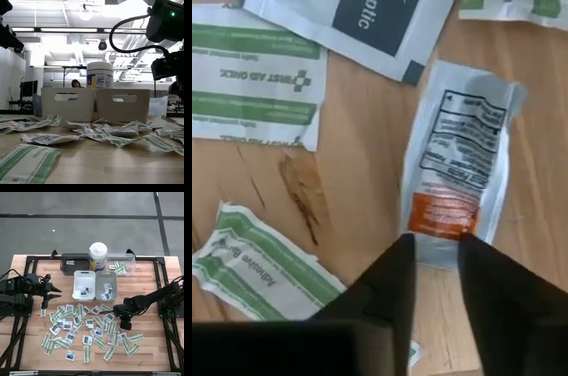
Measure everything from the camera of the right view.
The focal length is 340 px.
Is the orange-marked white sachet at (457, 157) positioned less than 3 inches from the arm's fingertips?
Yes.
